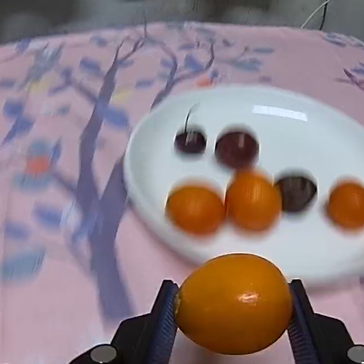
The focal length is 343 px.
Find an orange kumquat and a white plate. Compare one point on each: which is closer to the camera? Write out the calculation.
Orange kumquat: at (233, 303), depth ≈ 10.3 cm
White plate: at (345, 252), depth ≈ 26.2 cm
Compare the depths: 10.3 < 26.2
Closer: orange kumquat
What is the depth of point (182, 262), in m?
0.238
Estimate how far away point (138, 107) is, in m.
0.361
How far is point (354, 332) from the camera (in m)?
0.220
